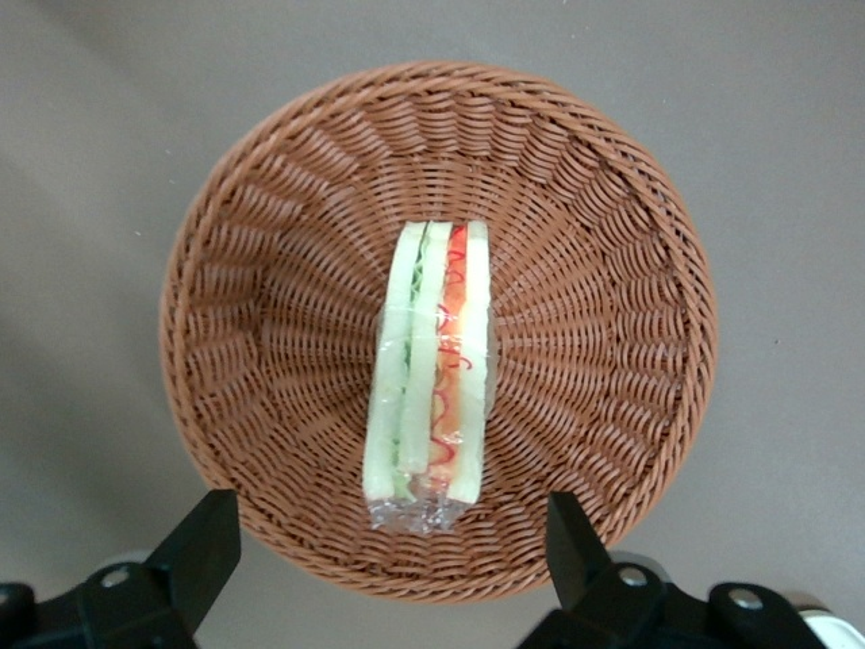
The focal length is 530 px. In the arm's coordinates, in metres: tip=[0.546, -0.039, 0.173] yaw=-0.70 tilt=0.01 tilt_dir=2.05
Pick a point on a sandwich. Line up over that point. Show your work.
Sandwich: pixel (430, 379)
Going straight down, the gripper lands at: (406, 439)
Offset right in the picture ≈ 0.010 m
Offset up in the picture ≈ 0.020 m
Picture right, in the arm's axes = (cos(yaw), sin(yaw)) = (cos(-0.70), sin(-0.70)) = (0.765, -0.644)
Picture up, in the arm's axes = (-sin(yaw), cos(yaw)) = (0.644, 0.765)
Move = offset right × picture right + offset up × picture up = 0.010 × (0.765, -0.644) + 0.020 × (0.644, 0.765) = (0.021, 0.009) m
New position = tip + move = (0.546, -0.039) + (0.021, 0.009) = (0.567, -0.030) m
Distance to move = √(0.021² + 0.009²) = 0.023 m
Lined up already (within 0.02 m)? 0.023 ≥ 0.02, so no
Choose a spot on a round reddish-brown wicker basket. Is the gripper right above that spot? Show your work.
Round reddish-brown wicker basket: pixel (257, 271)
Going straight down, the gripper lands at: (406, 439)
Offset right in the picture ≈ -0.092 m
Offset up in the picture ≈ 0.065 m
Picture right, in the arm's axes = (cos(yaw), sin(yaw)) = (cos(-0.70), sin(-0.70)) = (0.765, -0.644)
Picture up, in the arm's axes = (-sin(yaw), cos(yaw)) = (0.644, 0.765)
Move = offset right × picture right + offset up × picture up = -0.092 × (0.765, -0.644) + 0.065 × (0.644, 0.765) = (-0.029, 0.109) m
New position = tip + move = (0.546, -0.039) + (-0.029, 0.109) = (0.517, 0.070) m
Distance to move = √((-0.029)² + 0.109²) = 0.113 m
Lined up (within 0.02 m)? 0.113 ≥ 0.02, so no
